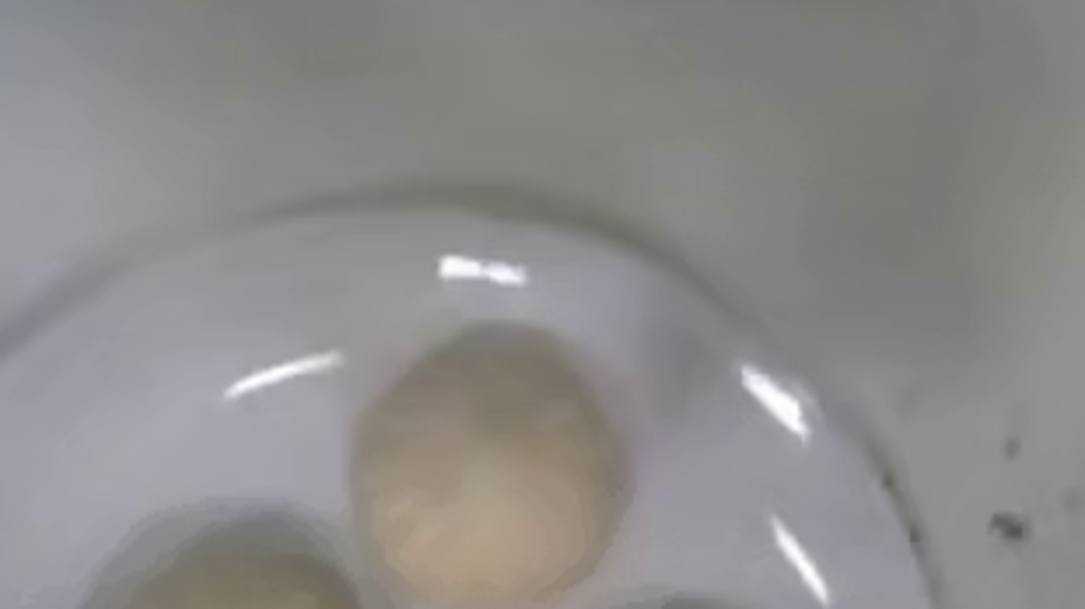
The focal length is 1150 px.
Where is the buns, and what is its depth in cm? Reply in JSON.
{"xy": [481, 467], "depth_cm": 34.4}
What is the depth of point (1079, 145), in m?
0.41
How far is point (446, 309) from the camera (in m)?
0.34
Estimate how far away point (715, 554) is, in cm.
35.8
